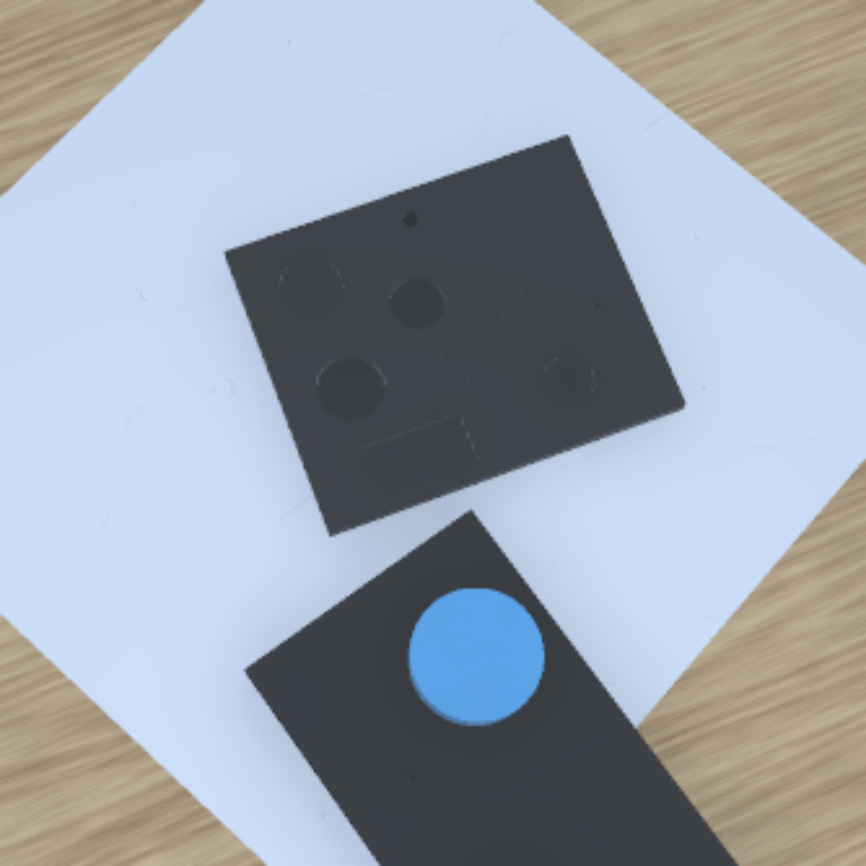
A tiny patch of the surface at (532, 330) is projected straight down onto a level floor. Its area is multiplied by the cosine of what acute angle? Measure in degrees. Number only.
0

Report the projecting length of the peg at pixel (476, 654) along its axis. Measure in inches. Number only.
0.6

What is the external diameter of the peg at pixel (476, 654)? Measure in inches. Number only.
2.0

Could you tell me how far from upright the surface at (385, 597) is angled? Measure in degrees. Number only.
90

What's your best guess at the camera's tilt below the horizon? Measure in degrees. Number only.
74

